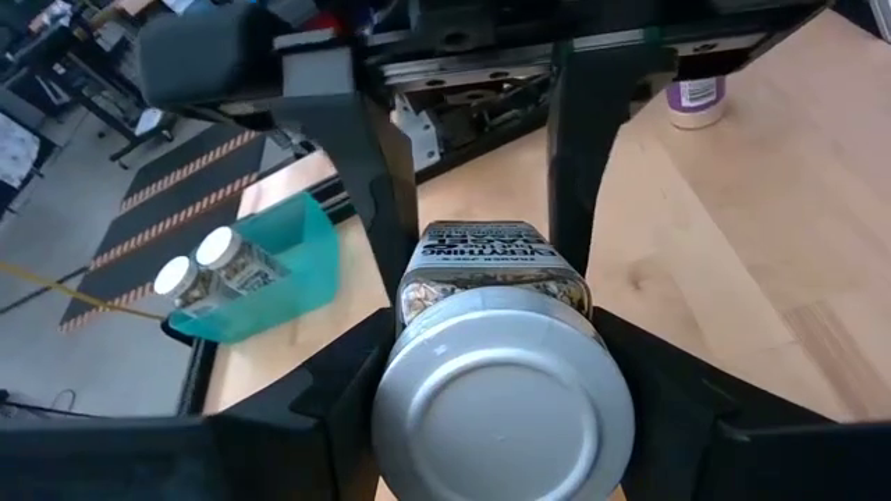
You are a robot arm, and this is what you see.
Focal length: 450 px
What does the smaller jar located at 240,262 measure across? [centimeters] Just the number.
4.8
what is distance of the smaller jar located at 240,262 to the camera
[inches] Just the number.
18.0
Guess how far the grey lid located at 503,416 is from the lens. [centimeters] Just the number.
7.3
